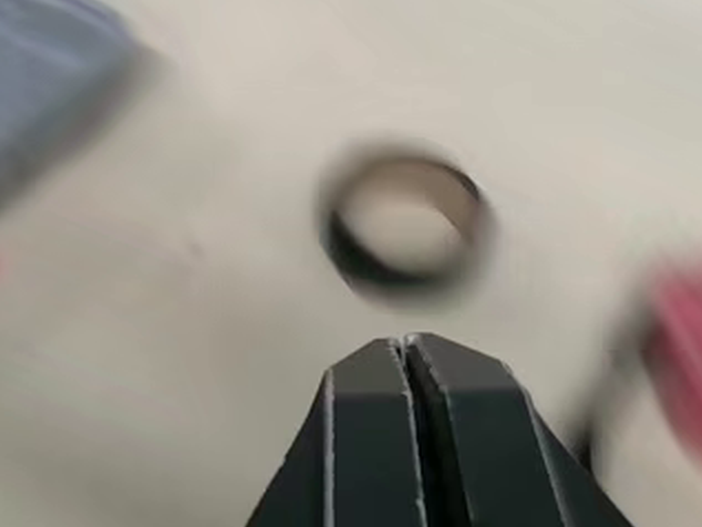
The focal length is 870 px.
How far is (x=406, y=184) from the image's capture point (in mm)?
236

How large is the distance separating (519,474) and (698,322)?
0.15m

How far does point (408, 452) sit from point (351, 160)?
17.7 centimetres

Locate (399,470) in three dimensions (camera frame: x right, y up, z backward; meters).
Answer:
(0.004, -0.016, -0.068)

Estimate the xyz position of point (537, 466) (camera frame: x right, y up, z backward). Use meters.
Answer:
(0.014, -0.016, -0.068)

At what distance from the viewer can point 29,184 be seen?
22.2cm

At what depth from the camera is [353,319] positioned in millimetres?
205

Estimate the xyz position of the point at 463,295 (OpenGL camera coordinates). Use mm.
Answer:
(27, -8, -213)

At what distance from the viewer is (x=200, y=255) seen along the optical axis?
8.39 inches

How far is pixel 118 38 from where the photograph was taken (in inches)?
9.82

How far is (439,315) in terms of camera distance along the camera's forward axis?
0.21m

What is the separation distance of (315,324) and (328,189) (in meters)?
0.04

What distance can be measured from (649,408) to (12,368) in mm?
142

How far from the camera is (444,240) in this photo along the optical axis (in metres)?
0.23

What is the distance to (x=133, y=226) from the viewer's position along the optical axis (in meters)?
0.22

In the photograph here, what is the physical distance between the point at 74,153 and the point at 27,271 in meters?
0.04

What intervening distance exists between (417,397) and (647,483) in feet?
0.41

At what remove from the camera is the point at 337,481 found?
6.6 centimetres
